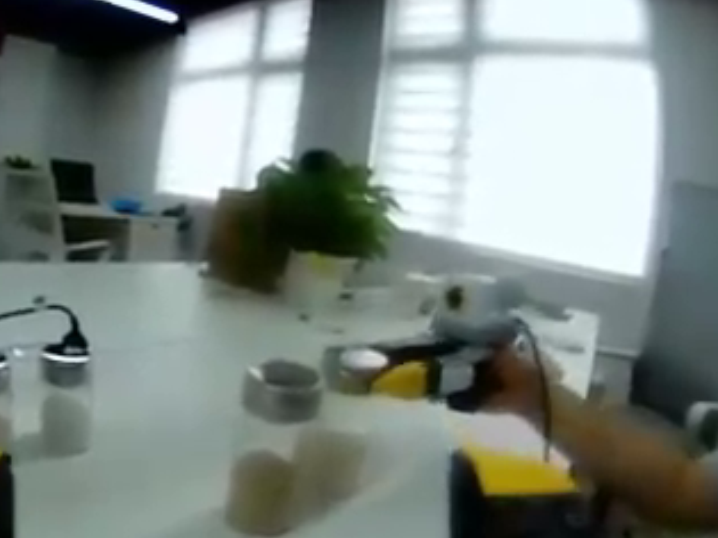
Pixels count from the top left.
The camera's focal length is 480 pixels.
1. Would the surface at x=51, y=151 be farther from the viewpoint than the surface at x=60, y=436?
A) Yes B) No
A)
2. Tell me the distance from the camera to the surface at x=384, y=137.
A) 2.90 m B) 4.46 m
A)
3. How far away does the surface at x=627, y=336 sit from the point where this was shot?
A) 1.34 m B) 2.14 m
B)
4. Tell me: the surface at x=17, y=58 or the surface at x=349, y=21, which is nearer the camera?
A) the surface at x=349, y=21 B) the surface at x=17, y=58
A)
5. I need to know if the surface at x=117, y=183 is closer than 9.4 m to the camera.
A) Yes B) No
A)
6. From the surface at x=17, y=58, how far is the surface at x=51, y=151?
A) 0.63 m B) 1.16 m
B)
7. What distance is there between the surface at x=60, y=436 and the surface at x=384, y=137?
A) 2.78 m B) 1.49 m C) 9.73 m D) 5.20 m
A)
